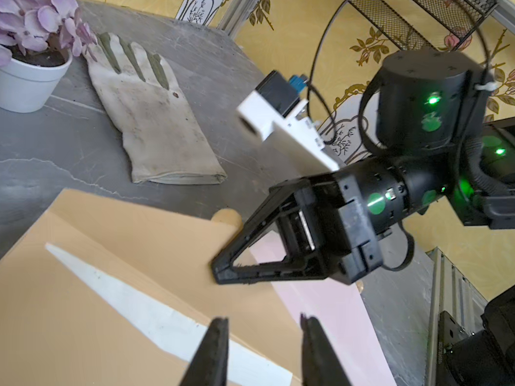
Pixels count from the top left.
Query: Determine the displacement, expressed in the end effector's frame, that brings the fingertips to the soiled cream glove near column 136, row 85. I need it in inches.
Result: 6.4 inches to the left, 1.3 inches down and 14.1 inches forward.
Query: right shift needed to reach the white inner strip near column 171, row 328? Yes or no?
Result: No.
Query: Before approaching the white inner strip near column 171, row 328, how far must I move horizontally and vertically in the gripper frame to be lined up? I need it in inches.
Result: 2.3 inches to the left and 4.2 inches down.
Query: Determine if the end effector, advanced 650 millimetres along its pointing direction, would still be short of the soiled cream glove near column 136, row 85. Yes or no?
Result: No.
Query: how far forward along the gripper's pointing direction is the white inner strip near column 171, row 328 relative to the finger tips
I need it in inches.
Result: 3.1 inches.
